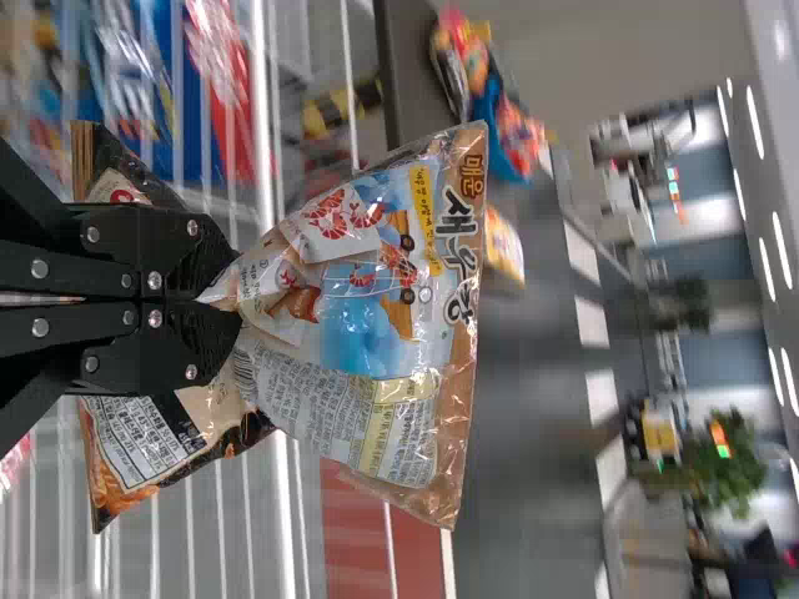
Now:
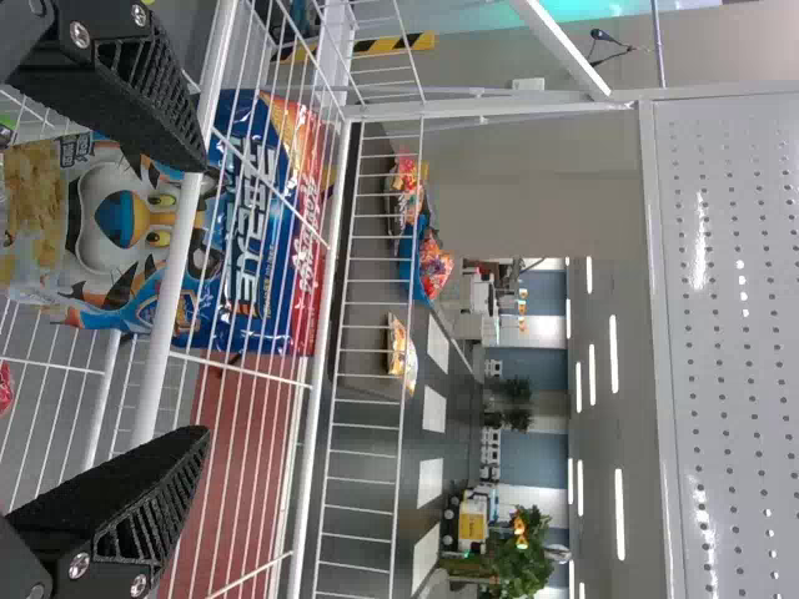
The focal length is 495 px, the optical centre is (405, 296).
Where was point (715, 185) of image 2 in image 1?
out of view
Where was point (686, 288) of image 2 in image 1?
out of view
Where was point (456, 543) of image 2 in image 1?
[644, 453]
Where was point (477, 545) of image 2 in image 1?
[670, 457]
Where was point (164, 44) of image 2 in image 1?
moved
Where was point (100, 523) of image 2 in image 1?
on the gripper
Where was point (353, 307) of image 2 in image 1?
hidden
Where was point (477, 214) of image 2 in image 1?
[568, 67]
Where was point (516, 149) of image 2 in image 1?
out of view
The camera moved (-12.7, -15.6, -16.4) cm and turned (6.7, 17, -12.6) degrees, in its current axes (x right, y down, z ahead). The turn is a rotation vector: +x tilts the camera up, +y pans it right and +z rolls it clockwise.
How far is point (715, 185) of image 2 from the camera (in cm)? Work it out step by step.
Match in image 1: out of view, so can't triangulate
Estimated depth ≈ 48.8 cm
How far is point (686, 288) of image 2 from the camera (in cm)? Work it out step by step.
Match in image 1: out of view, so can't triangulate
Estimated depth ≈ 46.5 cm
